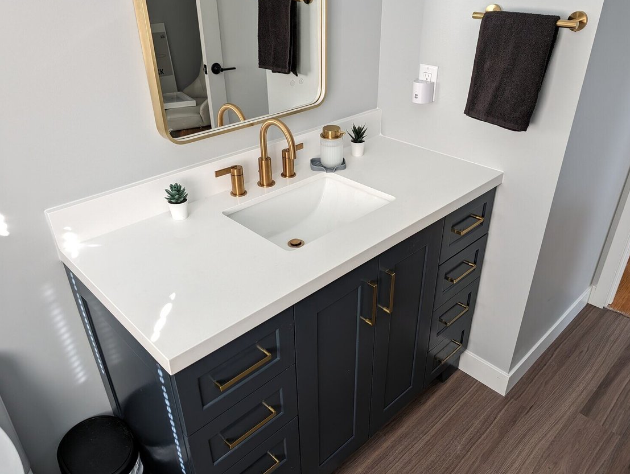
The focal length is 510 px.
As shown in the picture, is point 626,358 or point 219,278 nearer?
point 219,278

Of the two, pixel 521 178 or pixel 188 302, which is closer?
pixel 188 302

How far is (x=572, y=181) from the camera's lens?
168 centimetres

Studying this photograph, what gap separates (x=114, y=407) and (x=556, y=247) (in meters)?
1.62

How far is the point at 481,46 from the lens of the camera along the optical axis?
1.52 m

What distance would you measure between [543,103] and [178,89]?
41.8 inches

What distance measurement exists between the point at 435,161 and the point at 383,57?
451mm

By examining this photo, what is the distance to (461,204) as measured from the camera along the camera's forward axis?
1.60 meters

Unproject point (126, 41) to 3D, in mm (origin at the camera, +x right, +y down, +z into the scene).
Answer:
(-474, -491, 1294)

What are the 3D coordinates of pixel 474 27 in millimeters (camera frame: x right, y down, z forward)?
(502, -659, 1603)

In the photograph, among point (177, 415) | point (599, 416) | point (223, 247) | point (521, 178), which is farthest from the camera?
point (599, 416)

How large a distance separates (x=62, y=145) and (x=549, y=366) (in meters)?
2.07

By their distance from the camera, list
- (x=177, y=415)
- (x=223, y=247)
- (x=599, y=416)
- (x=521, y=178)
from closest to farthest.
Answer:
(x=177, y=415) → (x=223, y=247) → (x=521, y=178) → (x=599, y=416)

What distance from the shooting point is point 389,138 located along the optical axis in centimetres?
203

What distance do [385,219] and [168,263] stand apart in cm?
60

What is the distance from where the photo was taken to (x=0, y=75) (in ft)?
3.73

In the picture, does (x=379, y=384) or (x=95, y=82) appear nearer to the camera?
(x=95, y=82)

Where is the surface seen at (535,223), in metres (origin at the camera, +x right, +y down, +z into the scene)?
(0.74, -0.05, 1.70)

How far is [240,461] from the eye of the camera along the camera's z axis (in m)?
1.27

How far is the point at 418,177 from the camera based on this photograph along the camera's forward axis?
5.59 feet

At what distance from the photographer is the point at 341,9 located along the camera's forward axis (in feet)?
5.68

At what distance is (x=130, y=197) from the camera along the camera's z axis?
1.42 metres

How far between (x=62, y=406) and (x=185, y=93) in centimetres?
100
